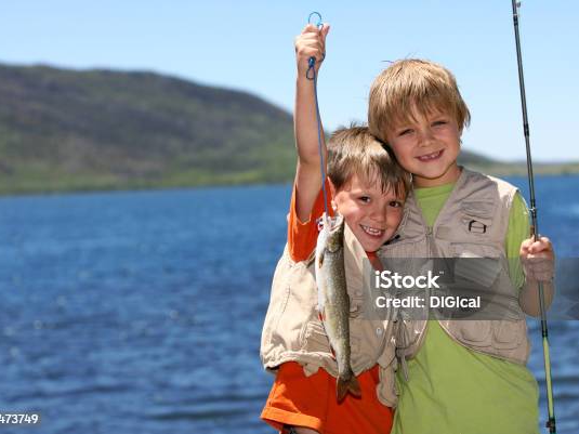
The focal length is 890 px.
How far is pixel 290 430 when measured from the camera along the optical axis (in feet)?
14.9

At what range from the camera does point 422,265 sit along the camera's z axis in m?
4.61

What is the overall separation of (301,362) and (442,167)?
1.23m

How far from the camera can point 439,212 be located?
15.1ft

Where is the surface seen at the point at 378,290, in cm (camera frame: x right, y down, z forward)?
(46, 38, 460)

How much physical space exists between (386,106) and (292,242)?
867 millimetres

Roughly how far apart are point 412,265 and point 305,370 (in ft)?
2.55

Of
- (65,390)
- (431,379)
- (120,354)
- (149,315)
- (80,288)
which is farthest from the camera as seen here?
(80,288)

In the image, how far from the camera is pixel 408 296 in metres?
4.58

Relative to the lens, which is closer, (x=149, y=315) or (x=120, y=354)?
(x=120, y=354)

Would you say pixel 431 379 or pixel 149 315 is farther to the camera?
pixel 149 315

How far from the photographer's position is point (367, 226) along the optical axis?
184 inches

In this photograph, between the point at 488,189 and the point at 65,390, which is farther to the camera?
the point at 65,390

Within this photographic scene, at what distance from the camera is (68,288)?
44673 millimetres

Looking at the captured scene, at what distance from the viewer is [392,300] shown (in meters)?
4.57

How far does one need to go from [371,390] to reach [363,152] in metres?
1.25

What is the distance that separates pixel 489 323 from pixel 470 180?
2.44ft

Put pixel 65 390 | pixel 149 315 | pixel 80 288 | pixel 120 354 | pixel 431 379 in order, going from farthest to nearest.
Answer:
1. pixel 80 288
2. pixel 149 315
3. pixel 120 354
4. pixel 65 390
5. pixel 431 379

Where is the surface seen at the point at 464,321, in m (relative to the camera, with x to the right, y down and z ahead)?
(0.88, 0.53, 4.45)

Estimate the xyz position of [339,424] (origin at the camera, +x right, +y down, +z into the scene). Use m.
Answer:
(0.25, 1.05, 4.52)

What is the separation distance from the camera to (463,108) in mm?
4694

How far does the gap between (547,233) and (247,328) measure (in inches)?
1429

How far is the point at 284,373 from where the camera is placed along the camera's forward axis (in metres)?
4.59
